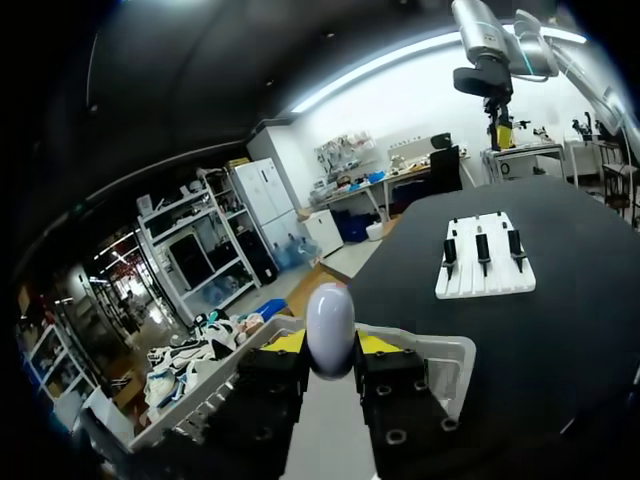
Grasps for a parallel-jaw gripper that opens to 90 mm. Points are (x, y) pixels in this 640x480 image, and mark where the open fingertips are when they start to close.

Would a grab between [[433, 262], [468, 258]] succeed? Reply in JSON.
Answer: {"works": true}

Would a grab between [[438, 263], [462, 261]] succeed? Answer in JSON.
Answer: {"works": true}

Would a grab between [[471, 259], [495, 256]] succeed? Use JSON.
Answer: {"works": true}

